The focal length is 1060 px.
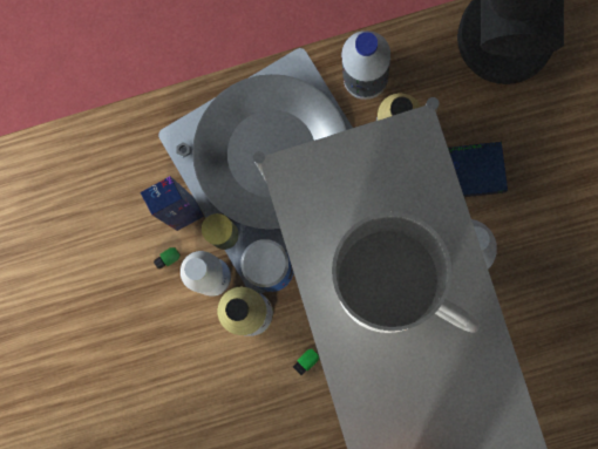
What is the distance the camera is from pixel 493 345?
0.896m

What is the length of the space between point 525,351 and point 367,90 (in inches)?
17.31

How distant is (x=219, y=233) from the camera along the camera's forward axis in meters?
1.490

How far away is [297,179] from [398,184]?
0.088m

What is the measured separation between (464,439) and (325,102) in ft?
2.535

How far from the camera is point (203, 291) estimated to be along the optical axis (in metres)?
1.451

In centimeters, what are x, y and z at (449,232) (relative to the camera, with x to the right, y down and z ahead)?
(12.9, 0.7, 90.9)

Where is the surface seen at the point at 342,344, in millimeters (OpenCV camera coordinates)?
(37, 102, 903)

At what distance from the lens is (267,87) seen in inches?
62.10

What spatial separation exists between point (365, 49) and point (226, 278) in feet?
1.252

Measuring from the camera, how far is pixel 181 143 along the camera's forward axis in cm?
158.2

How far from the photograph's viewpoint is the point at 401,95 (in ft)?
4.785

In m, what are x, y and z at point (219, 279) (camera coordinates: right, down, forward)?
(-0.109, 0.076, 1.454)

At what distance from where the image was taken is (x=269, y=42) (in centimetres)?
245.0

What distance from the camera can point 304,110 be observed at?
1578 mm

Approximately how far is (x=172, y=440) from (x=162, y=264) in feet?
0.845

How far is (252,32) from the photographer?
96.64 inches
